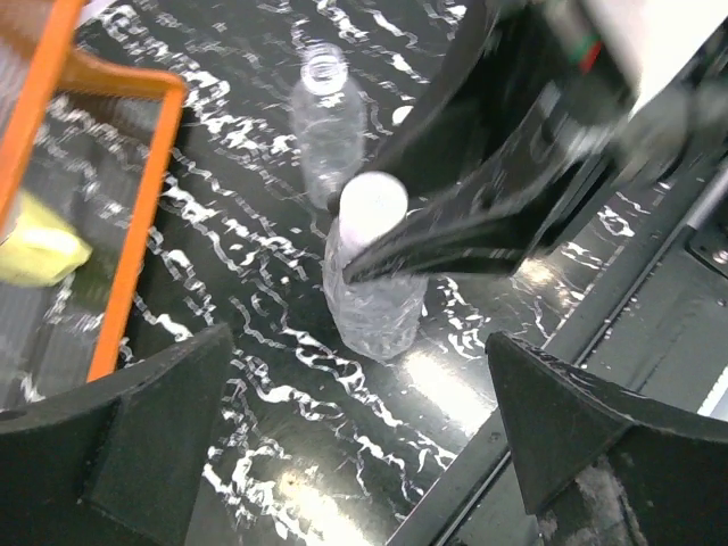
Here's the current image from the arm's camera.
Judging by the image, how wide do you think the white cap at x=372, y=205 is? 3.3 centimeters
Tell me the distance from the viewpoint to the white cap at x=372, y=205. 19.1 centimeters
